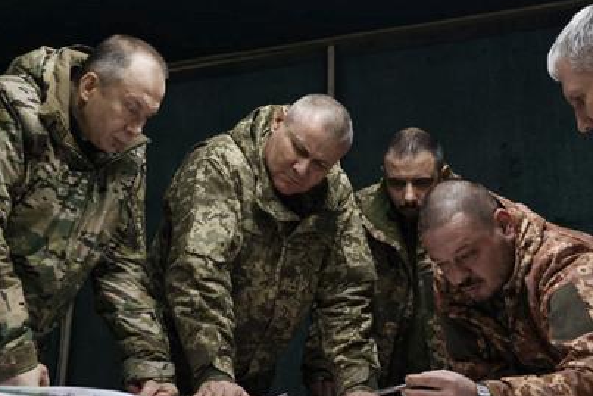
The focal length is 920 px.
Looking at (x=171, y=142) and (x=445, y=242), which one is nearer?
(x=445, y=242)

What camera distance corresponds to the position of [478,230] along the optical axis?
2610mm

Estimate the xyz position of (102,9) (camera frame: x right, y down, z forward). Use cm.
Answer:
(-89, -87, 414)

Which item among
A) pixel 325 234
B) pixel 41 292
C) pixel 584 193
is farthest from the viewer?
pixel 584 193

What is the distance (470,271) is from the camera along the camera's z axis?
2641mm

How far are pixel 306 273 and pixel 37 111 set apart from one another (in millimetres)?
1138

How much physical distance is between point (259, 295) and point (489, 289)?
2.60 ft

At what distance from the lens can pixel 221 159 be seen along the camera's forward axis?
117 inches

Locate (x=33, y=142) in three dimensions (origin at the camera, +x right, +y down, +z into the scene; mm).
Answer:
(-702, -149, 2403)

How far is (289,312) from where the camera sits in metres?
3.15

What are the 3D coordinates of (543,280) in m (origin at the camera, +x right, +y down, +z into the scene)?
(0.64, 0.21, 2.45)

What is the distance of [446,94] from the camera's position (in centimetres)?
445

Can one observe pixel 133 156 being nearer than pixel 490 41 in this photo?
Yes

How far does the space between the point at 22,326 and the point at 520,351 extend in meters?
1.35

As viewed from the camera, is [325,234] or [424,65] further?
[424,65]

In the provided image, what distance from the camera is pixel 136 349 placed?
2622 mm

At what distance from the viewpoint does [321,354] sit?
136 inches

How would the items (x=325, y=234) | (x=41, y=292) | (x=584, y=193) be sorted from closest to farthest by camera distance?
1. (x=41, y=292)
2. (x=325, y=234)
3. (x=584, y=193)

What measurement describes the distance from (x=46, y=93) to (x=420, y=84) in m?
2.41

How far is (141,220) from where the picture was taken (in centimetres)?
279

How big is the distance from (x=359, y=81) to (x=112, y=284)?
2.27 m

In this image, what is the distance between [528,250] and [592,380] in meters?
0.53

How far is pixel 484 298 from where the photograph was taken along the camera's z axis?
105 inches
